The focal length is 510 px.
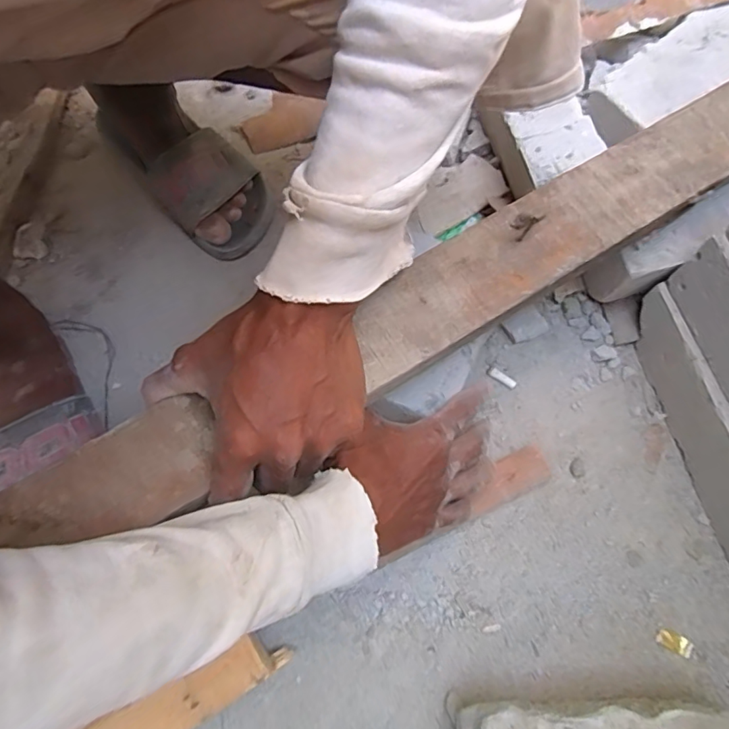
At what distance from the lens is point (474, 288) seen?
0.366 meters

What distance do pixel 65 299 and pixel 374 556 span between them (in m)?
0.461

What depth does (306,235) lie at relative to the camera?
0.891 ft

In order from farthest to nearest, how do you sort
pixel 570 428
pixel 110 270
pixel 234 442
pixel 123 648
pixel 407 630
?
pixel 110 270 > pixel 570 428 > pixel 407 630 > pixel 234 442 > pixel 123 648

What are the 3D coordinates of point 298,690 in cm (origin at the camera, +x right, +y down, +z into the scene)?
(-5.4, 26.8, 41.7)

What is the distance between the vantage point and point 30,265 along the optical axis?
1.872 feet

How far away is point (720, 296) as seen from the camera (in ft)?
1.333

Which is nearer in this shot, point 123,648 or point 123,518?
point 123,648

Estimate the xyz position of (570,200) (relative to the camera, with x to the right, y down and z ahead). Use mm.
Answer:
(158, -126, 391)

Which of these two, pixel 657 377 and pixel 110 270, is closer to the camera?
pixel 657 377

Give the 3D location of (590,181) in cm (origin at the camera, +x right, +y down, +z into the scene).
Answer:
(17.7, -14.4, 39.8)

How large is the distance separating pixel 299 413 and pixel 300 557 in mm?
80

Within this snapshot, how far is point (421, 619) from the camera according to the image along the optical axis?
1.421ft

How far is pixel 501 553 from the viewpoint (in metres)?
0.454

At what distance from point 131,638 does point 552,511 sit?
14.59 inches

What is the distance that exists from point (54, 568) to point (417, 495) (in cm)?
21.9

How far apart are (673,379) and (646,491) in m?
0.106

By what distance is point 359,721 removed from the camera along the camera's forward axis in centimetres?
40.9

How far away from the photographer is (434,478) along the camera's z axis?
1.195ft

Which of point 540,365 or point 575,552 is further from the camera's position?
point 540,365

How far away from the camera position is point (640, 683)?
1.365 feet

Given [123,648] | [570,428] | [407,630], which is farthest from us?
[570,428]

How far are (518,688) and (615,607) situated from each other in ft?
0.357
